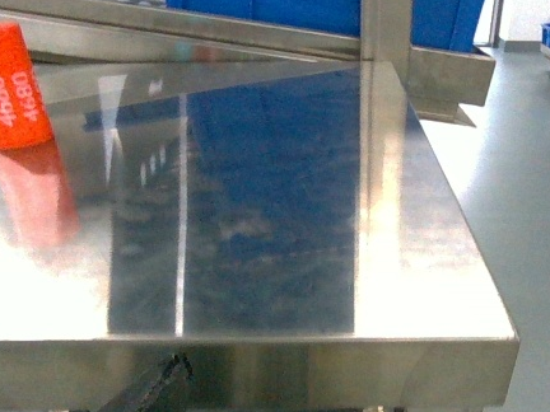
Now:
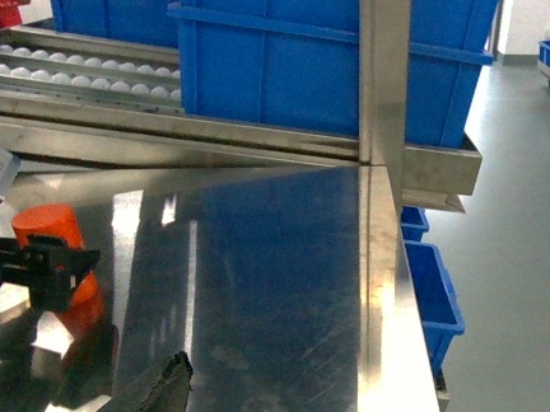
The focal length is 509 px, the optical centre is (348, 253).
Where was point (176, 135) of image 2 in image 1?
[159, 30]
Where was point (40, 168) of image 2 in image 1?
hidden
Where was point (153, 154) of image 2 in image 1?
[134, 48]
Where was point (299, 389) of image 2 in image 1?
[287, 205]
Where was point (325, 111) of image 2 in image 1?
[323, 9]
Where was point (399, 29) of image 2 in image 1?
out of view
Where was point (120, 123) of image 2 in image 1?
[96, 16]
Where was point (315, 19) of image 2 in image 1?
out of view
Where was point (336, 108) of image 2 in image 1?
[335, 5]
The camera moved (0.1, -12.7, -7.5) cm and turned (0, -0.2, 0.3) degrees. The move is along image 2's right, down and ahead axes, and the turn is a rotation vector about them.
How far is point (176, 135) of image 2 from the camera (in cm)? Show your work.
Same point in image 1: (159, 30)
Lens distortion: small
Corrected for the turn = (159, 30) rotated by (0, 0.2, -0.3) degrees = (160, 31)
Shift in y = 31 - 135 = -104 px
Pixels from centre = 31 - 253 = -222 px
Depth = (focal length * move down - pixels from centre * move ahead) / shift = (509 * (-12.7) - (-222) * (-7.5)) / (-104) = (-6464.3 - 1665) / (-104) = -8129.3 / (-104) = 78.2 cm
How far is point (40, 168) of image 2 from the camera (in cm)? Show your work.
Same point in image 1: hidden, so can't triangulate
Depth by eye: about 76.6 cm
